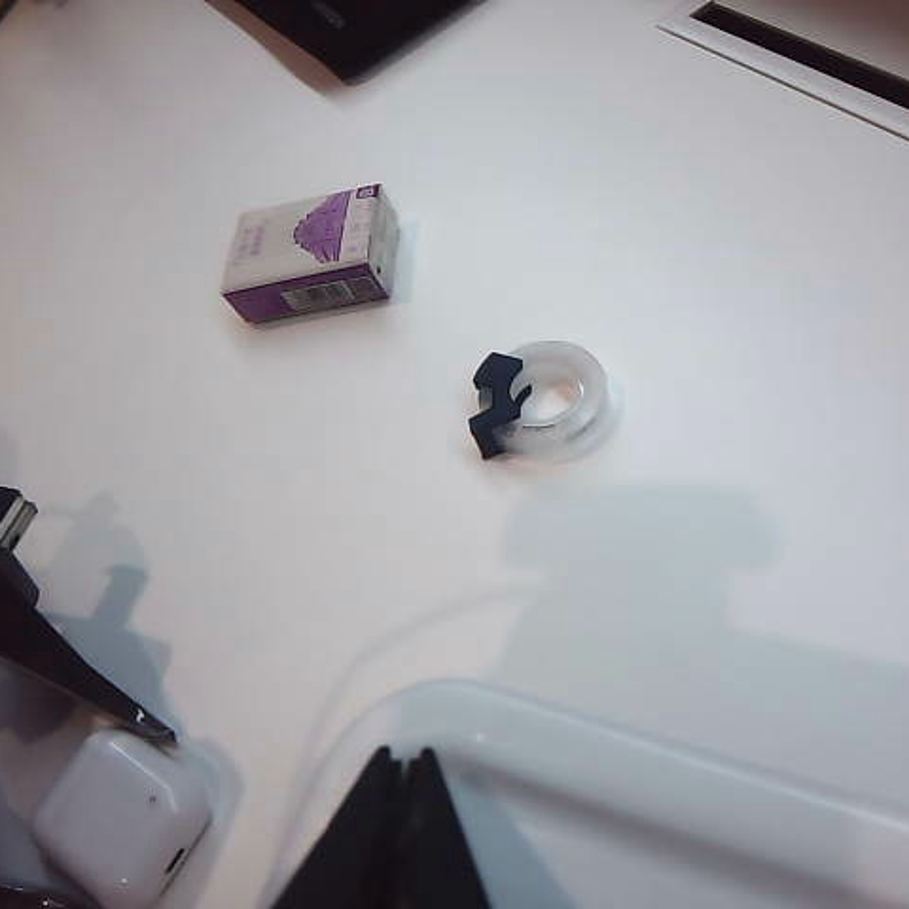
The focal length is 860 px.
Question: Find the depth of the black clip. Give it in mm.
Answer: ~323 millimetres

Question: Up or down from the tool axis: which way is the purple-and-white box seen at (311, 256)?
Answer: down

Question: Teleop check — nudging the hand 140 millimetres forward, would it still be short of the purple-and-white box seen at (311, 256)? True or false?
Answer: true

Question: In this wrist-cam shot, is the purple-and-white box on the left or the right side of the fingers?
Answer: left

